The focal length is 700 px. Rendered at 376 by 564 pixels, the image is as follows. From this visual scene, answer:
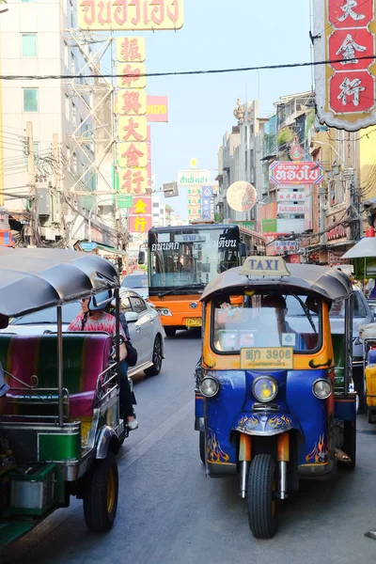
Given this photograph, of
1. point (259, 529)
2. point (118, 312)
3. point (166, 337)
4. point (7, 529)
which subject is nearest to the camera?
point (7, 529)

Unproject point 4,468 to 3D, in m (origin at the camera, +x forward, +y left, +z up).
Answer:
(4.32, 1.14, -1.15)

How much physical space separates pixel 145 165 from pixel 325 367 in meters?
35.8

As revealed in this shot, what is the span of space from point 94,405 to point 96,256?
1258 millimetres

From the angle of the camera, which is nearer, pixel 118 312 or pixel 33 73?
pixel 118 312

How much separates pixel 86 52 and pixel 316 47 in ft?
102

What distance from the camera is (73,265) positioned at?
4949 mm

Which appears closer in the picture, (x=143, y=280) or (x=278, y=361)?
(x=278, y=361)

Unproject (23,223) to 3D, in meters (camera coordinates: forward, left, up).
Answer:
(28.50, 6.70, 2.40)

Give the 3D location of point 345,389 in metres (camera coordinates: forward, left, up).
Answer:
(6.54, -1.48, -1.01)

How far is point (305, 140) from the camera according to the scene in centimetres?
5528

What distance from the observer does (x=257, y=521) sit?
496 cm

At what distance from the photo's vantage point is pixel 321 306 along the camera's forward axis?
5699 millimetres

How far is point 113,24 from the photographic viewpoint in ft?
122

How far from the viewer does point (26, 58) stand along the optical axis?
40.5 meters

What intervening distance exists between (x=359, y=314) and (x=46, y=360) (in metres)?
6.97

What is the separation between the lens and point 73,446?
4.57m

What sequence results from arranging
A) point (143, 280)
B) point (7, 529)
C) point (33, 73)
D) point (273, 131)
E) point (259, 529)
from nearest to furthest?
point (7, 529) < point (259, 529) < point (143, 280) < point (33, 73) < point (273, 131)

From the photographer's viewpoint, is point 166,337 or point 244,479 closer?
point 244,479

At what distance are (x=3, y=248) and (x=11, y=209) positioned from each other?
109 feet

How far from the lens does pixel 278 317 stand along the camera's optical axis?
5.76 meters

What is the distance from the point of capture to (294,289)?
562 cm

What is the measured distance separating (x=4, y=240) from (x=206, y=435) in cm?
1890
